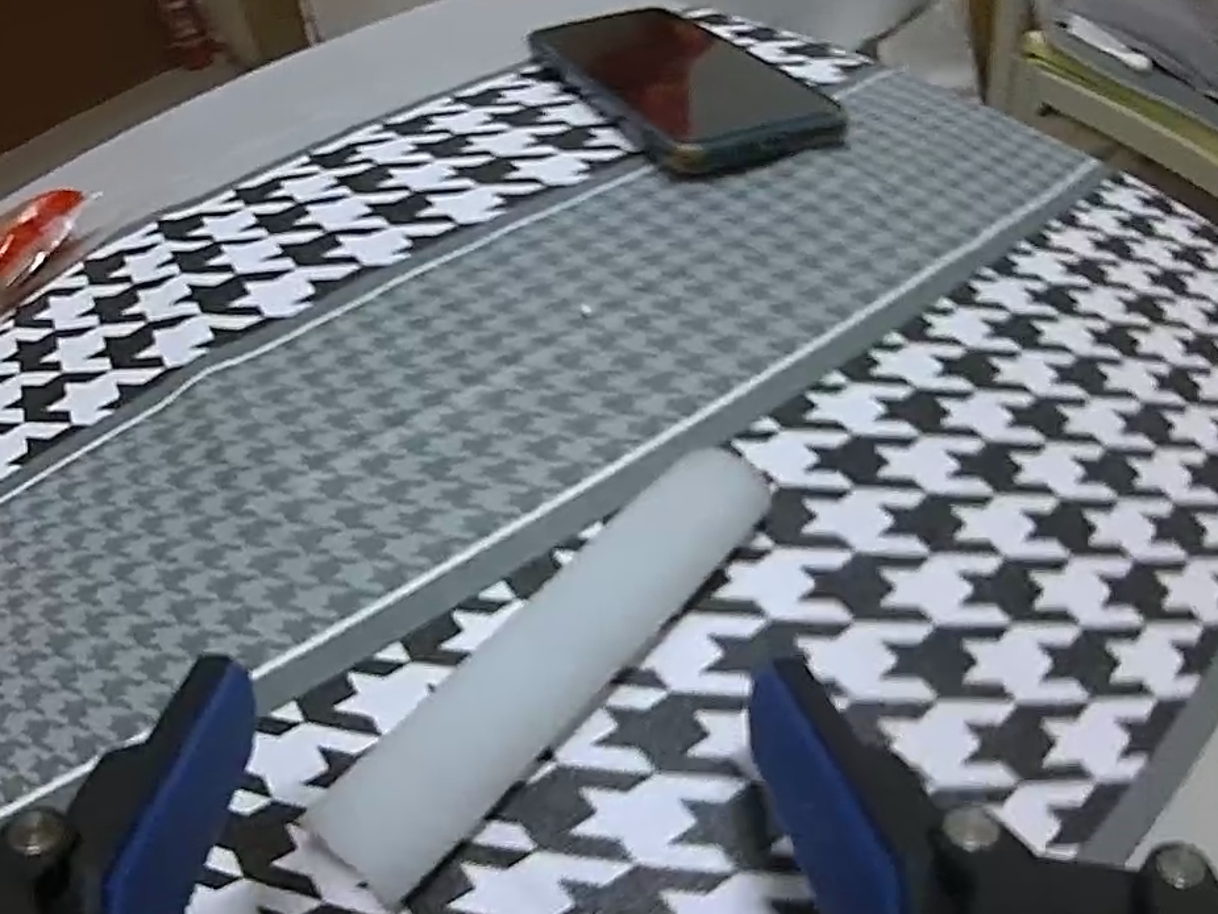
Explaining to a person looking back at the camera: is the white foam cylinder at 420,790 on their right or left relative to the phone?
Right
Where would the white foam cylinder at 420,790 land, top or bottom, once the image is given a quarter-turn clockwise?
Top
